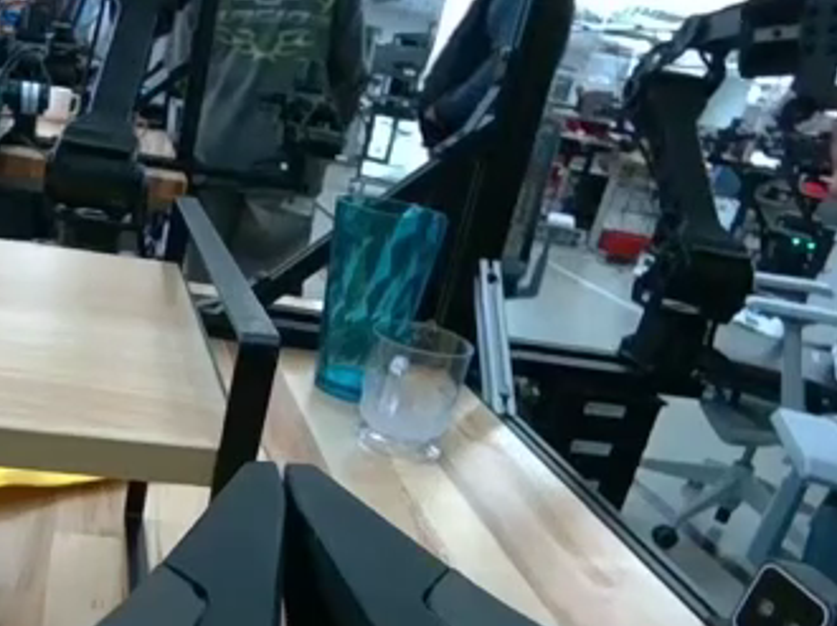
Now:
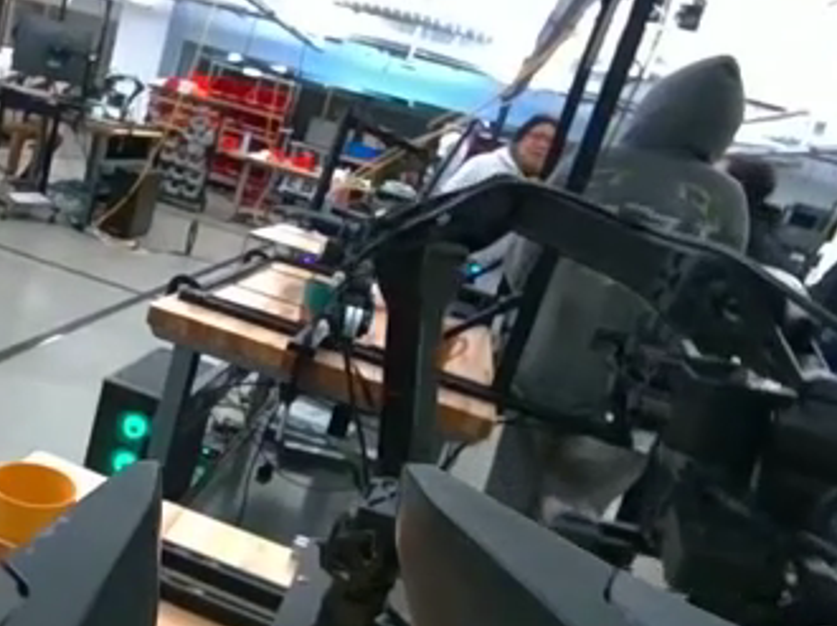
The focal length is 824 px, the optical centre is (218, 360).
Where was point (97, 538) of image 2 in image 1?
on the gripper
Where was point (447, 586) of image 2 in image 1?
on the gripper
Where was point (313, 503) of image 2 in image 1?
hidden
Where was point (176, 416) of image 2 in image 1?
out of view
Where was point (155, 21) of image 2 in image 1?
out of view
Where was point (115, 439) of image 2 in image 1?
out of view
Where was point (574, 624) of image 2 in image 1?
on the gripper
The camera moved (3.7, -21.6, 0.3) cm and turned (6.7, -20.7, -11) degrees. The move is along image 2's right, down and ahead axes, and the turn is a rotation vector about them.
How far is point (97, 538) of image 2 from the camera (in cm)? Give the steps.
Same point in image 1: it moves with the camera, so can't triangulate
Depth by eye ≈ 8.1 cm
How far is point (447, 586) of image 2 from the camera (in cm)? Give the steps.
Same point in image 1: it moves with the camera, so can't triangulate
Depth by eye ≈ 8.6 cm
